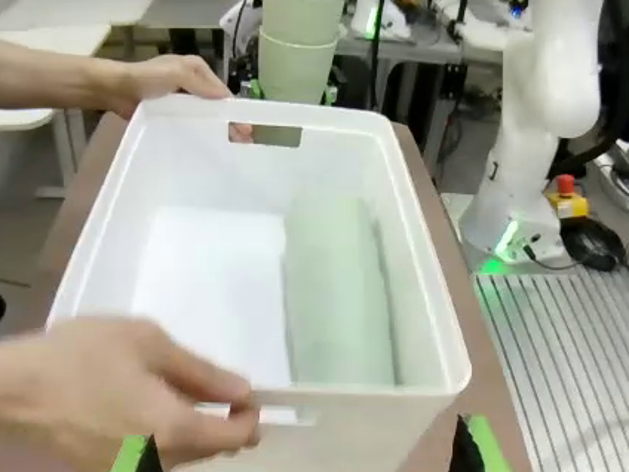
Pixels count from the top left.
The depth at the surface at (61, 397) is 217 mm.
Taking depth into account, the surface at (429, 214) and the surface at (156, 76) are 488 mm apart.
Along the optical axis, the surface at (484, 110) is offset behind the surface at (156, 76) by 2576 mm.
From the lens, the surface at (473, 227) is about 1011 mm away.
Relative to the camera, the surface at (619, 365) sits at a depth of 830 mm.
